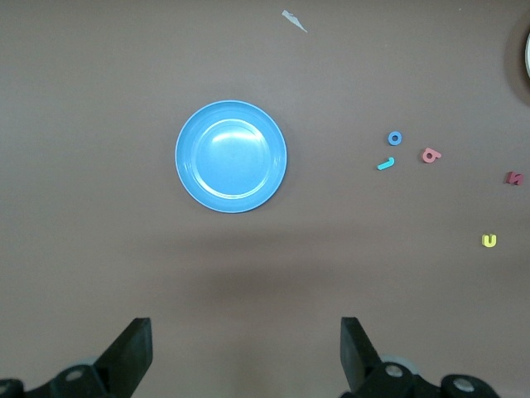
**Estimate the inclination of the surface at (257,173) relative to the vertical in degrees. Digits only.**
88

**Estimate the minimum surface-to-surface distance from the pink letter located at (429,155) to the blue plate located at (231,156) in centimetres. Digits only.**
25.5

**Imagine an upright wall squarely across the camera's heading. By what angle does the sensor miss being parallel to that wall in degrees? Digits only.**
83

